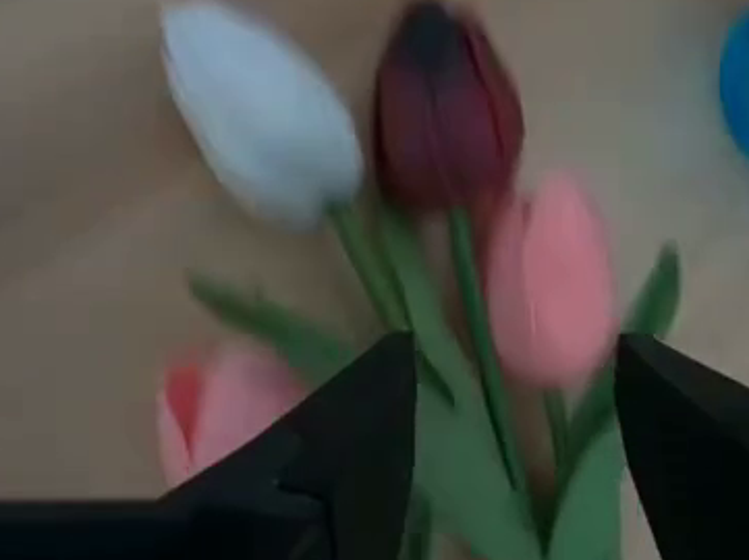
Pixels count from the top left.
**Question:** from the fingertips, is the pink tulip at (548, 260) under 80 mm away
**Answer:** Yes

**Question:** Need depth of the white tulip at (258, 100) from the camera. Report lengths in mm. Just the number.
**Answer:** 127

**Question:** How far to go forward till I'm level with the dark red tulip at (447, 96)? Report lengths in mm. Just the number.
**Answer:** 49

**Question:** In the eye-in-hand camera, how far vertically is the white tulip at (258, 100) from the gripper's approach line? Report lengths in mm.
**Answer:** up 38

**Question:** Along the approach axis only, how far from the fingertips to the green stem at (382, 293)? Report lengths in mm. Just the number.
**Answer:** 42

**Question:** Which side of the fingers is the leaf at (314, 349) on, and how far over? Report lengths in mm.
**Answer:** left 41

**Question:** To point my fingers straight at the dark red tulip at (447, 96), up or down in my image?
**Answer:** up

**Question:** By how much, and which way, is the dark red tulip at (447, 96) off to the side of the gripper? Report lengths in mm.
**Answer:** left 13

